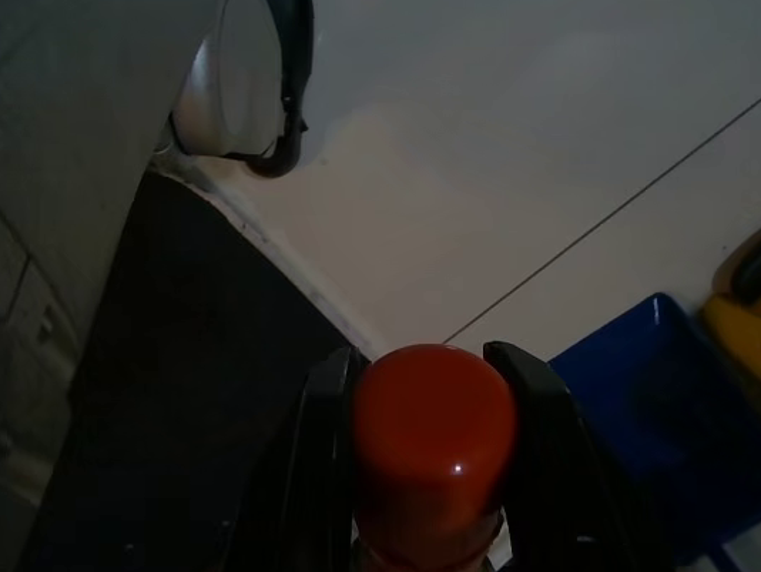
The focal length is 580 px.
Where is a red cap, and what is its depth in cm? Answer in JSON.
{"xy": [433, 408], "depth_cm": 8.1}
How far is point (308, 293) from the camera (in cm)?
67.2
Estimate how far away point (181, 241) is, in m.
0.643
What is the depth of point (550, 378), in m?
0.089
